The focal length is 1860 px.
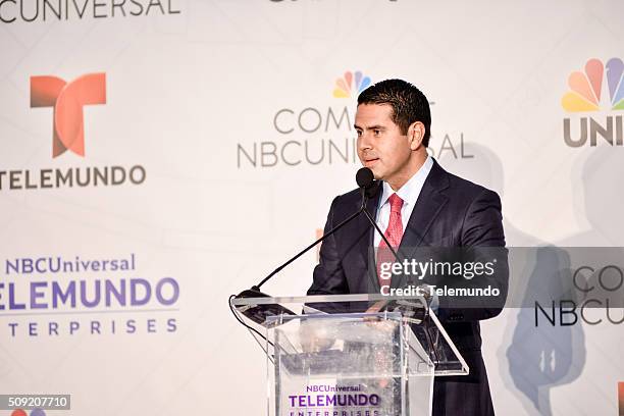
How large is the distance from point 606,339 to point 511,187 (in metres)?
0.90

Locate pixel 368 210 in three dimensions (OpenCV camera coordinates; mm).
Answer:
(280, 13, 9211)

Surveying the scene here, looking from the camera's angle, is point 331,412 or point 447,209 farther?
point 447,209

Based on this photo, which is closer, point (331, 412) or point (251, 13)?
point (331, 412)

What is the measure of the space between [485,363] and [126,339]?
198 cm

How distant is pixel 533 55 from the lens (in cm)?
945

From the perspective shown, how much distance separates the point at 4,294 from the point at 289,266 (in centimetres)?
167

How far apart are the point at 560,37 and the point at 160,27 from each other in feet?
7.24

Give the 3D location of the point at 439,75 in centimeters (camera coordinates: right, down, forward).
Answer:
(66, -68, 961)

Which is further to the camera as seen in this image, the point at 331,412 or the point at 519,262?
the point at 519,262

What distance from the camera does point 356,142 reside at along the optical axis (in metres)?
9.66

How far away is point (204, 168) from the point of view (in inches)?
391

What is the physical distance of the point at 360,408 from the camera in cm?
561

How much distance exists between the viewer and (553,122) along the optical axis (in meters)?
9.35

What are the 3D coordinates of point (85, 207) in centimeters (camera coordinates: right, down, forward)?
(-124, 0, 1014)

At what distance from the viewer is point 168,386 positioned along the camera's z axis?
978 cm

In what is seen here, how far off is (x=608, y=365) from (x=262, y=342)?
2.90 metres

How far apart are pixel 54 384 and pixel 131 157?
1295 millimetres

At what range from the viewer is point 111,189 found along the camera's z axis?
10.1 meters

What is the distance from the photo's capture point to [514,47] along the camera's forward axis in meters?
9.51

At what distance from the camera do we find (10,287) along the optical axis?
10.2 metres
